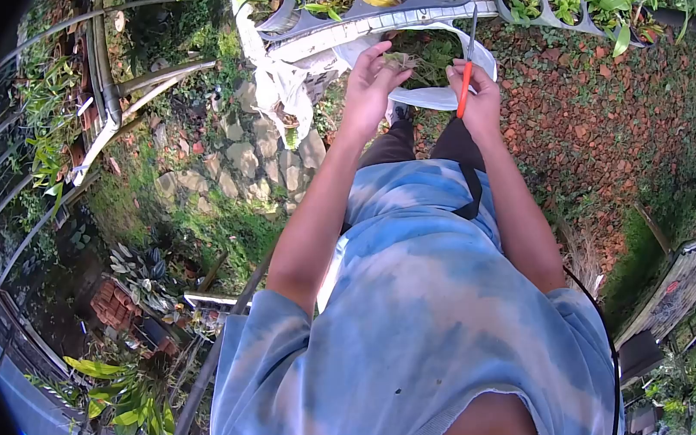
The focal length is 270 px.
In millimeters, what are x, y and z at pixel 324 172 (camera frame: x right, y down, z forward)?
(-34, -63, 370)

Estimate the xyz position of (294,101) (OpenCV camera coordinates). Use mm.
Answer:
(-143, -295, 627)

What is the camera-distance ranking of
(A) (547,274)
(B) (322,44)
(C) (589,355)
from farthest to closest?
(B) (322,44)
(A) (547,274)
(C) (589,355)

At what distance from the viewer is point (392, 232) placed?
0.333m

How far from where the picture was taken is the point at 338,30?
17.28 inches

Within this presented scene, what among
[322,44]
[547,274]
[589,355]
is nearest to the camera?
[589,355]

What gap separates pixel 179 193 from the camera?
169.6 cm

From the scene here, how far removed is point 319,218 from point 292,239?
49mm

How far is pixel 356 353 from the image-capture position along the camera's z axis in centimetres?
19.9

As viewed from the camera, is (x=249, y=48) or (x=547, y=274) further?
(x=249, y=48)

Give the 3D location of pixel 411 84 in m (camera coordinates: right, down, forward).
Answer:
(0.219, -0.485, 0.858)

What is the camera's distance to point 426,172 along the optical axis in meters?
0.450

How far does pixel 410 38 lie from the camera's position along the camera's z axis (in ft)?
2.469

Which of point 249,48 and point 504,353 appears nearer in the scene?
point 504,353

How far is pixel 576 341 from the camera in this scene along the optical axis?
17.0 centimetres

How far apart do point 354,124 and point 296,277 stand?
0.746 ft

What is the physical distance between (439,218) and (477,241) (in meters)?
0.057

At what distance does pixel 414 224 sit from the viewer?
1.074ft

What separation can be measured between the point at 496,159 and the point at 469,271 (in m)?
0.202

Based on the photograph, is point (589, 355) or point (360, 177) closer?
point (589, 355)

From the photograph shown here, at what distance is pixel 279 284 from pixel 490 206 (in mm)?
359

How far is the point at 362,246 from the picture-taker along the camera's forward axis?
1.133 feet

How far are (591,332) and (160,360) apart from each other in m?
1.561
